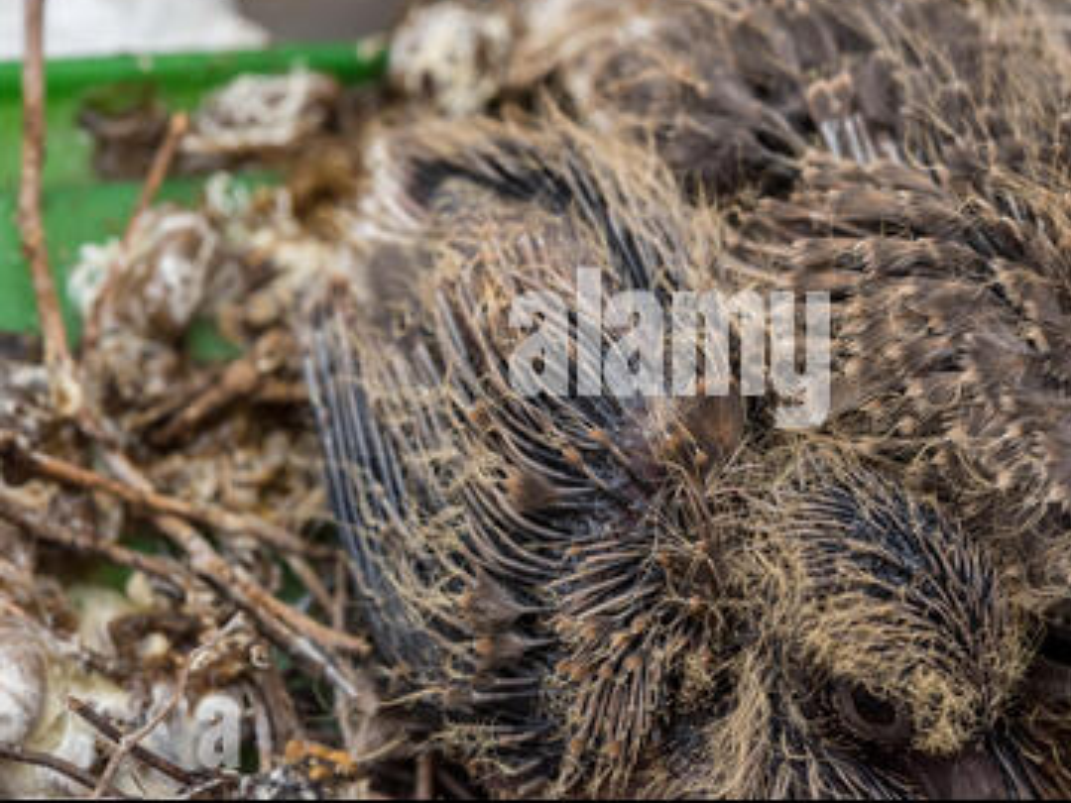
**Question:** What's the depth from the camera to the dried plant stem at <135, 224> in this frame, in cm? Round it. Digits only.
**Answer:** 30

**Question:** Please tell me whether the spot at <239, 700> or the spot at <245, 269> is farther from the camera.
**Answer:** spot at <245, 269>

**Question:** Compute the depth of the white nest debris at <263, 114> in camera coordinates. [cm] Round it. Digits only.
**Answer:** 33

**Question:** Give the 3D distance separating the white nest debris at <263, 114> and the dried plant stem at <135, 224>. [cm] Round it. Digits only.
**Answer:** 4

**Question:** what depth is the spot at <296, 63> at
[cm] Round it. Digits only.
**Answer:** 33

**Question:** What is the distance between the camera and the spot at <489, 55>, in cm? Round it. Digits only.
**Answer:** 33

